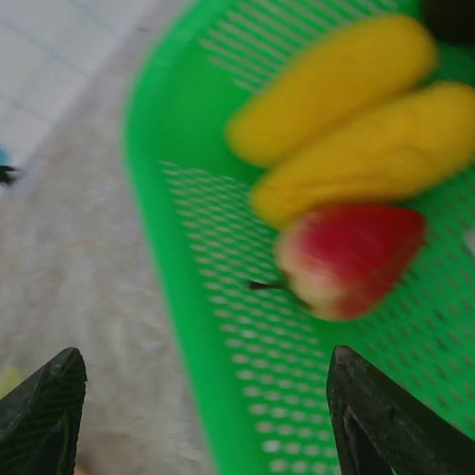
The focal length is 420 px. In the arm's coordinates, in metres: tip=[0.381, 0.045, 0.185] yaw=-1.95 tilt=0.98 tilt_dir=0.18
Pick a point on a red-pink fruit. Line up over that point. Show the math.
Red-pink fruit: at (350, 259)
Going straight down, the gripper lands at: (407, 364)
Offset right in the picture ≈ -0.003 m
Offset up in the picture ≈ 0.045 m
Picture right, in the arm's axes = (cos(yaw), sin(yaw)) = (cos(-1.95), sin(-1.95)) = (-0.370, -0.929)
Picture up, in the arm's axes = (-sin(yaw), cos(yaw)) = (0.929, -0.370)
Move = offset right × picture right + offset up × picture up = -0.003 × (-0.370, -0.929) + 0.045 × (0.929, -0.370) = (0.043, -0.014) m
New position = tip + move = (0.381, 0.045) + (0.043, -0.014) = (0.424, 0.031) m
Length of the move = √(0.043² + (-0.014)²) = 0.045 m
Lined up already (within 0.02 m)? 0.045 ≥ 0.02, so no
